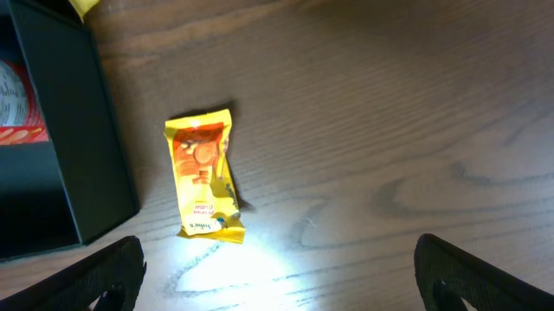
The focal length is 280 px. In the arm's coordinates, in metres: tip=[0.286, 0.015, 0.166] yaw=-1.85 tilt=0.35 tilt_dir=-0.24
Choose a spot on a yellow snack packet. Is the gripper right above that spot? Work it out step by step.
Yellow snack packet: pixel (196, 134)
Going straight down, the gripper lands at: (278, 175)
Error right in the picture ≈ -0.072 m
Error up in the picture ≈ 0.041 m
Picture right, in the arm's axes = (cos(yaw), sin(yaw)) = (cos(-1.85), sin(-1.85)) = (-0.276, -0.961)
Picture up, in the arm's axes = (-sin(yaw), cos(yaw)) = (0.961, -0.276)
Move = error right · picture right + error up · picture up = -0.072 · (-0.276, -0.961) + 0.041 · (0.961, -0.276) = (0.059, 0.058) m
Target = tip + move = (0.286, 0.015) + (0.059, 0.058) = (0.345, 0.073) m
Length of the move = √(0.059² + 0.058²) = 0.083 m
Lined up (within 0.02 m)? 0.083 ≥ 0.02, so no
